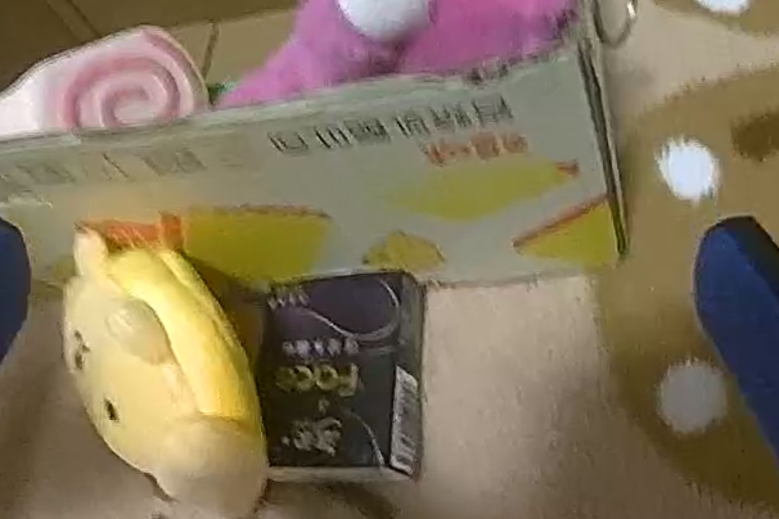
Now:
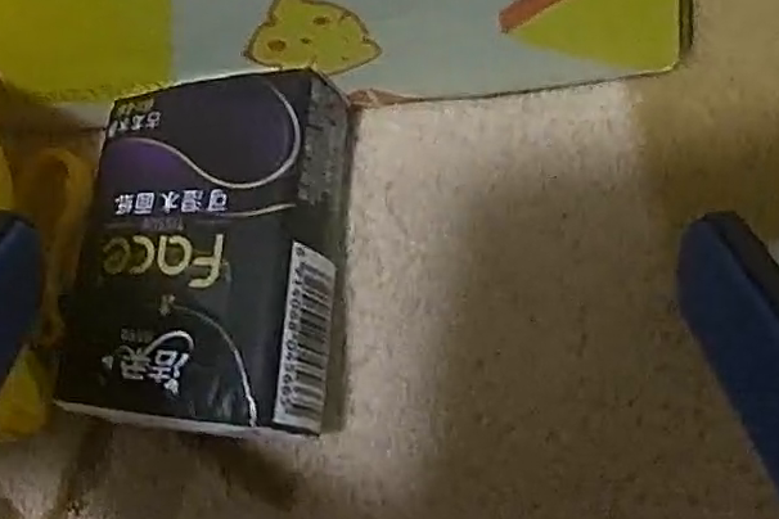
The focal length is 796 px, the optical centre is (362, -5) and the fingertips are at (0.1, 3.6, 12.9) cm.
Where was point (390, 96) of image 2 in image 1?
[445, 282]
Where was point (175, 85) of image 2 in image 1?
[318, 277]
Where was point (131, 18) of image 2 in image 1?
[303, 244]
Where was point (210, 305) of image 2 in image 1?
[351, 405]
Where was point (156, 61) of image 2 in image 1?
[309, 264]
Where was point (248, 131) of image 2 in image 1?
[366, 306]
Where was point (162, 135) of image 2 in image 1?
[311, 307]
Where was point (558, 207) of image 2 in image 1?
[546, 346]
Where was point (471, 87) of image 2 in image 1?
[494, 277]
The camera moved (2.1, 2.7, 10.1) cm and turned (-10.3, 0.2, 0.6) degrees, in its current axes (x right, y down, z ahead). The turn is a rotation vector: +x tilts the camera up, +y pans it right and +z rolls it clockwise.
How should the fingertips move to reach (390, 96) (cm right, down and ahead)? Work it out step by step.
Match in image 1: (445, 282)
Lens distortion: too large to triangulate
Depth by eye ≈ 15.2 cm
Right of the camera = (x - centre x) × depth / focal length = (390 - 362) × 15.2 / 796 = 0.5 cm
Down from the camera = (y - centre y) × depth / focal length = (96 - (-5)) × 15.2 / 796 = 1.9 cm
Offset = (right, down, depth) - fingertips = (0.5, 1.9, 15.2) - (0.1, 3.6, 12.9) = (0.4, -1.7, 2.3) cm
Between the fingers? no
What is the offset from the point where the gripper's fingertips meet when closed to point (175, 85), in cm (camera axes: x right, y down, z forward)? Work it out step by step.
Match in image 1: (318, 277)
Lens distortion: small
With the camera's turn undone = (318, 277) rotated by (10.3, -0.2, -0.6) degrees = (319, 125)
Disparity in x = 319 - 175 = 144 px
Pixels from centre = 319 - 362 = -43 px
Depth = (focal length × move right - pixels from centre × move ahead) / disparity = (796 × 2.1 - (-43) × 10.1) / 144 = (1671.6 - (-434.3)) / 144 = 2105.9 / 144 = 14.6 cm
Right of the camera = (x - centre x) × depth / focal length = (175 - 362) × 14.6 / 796 = -3.4 cm
Down from the camera = (y - centre y) × depth / focal length = (85 - (-5)) × 14.6 / 796 = 1.7 cm
Offset = (right, down, depth) - fingertips = (-3.4, 1.7, 14.6) - (0.1, 3.6, 12.9) = (-3.5, -1.9, 1.7) cm
Between the fingers? no
